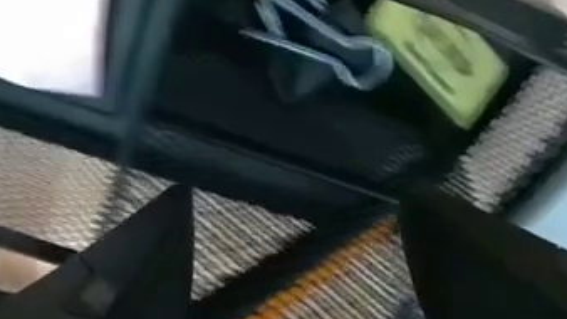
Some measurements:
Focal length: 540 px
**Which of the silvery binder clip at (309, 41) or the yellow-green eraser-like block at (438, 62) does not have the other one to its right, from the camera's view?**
The yellow-green eraser-like block.

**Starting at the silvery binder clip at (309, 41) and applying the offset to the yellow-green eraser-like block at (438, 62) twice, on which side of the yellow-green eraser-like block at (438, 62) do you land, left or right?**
Right.

